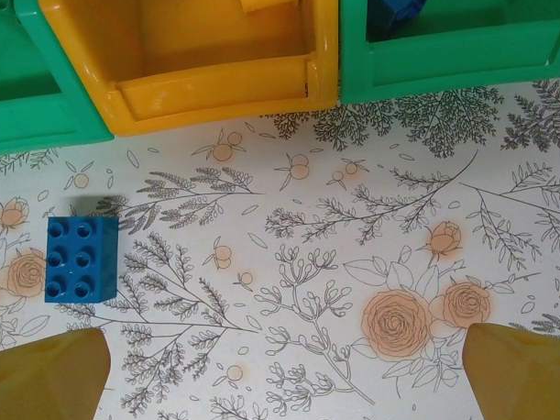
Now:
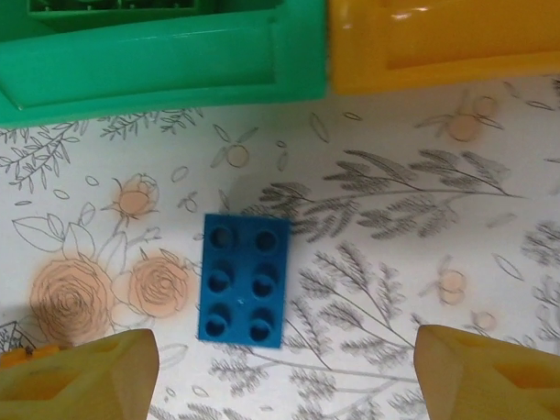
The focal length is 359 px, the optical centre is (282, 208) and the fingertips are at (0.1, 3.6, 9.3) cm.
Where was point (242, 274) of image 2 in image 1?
[71, 254]
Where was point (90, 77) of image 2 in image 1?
out of view
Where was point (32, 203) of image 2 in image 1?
out of view
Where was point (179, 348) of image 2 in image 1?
[44, 318]
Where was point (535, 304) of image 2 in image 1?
[277, 264]
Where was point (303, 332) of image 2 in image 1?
[128, 297]
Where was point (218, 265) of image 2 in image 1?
[55, 249]
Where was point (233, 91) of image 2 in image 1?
[53, 138]
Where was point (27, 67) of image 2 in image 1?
out of view
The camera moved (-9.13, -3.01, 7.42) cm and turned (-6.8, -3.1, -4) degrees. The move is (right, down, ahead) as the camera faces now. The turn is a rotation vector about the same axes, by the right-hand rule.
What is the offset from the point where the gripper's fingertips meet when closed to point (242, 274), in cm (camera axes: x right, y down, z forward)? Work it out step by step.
Match in image 1: (71, 254)
Lens distortion: small
Without the rotation = (71, 254) rotated by (6.8, 3.1, 4) degrees = (96, 197)
Disparity in x = 96 - 242 = -146 px
Pixels from centre = 96 - 282 = -186 px
Depth = (focal length * move right - pixels from centre * move ahead) / disparity = (359 * (-9.13) - (-186) * 7.42) / (-146) = (-3277.67 - (-1380.12)) / (-146) = -1897.55 / (-146) = 13.0 cm
Right of the camera = (x - centre x) * depth / focal length = (242 - 282) * 13.0 / 359 = -1.4 cm
Down from the camera = (y - centre y) * depth / focal length = (274 - 208) * 13.0 / 359 = 2.4 cm
From the fingertips = (right, down, depth) - fingertips = (-1.4, 2.4, 13.0) - (0.1, 3.6, 9.3) = (-1.5, -1.2, 3.7) cm
Is that point where the fingertips would close? no
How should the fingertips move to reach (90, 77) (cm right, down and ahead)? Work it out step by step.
Match in image 1: out of view, so can't triangulate
Estimated depth ~ 11.3 cm
Right of the camera = (x - centre x) * depth / focal length = (90 - 282) * 11.3 / 359 = -6.0 cm
Down from the camera = (y - centre y) * depth / focal length = (77 - 208) * 11.3 / 359 = -4.1 cm
From the fingertips = (right, down, depth) - fingertips = (-6.0, -4.1, 11.3) - (0.1, 3.6, 9.3) = (-6.1, -7.7, 2.0) cm
Is that point where the fingertips would close? no
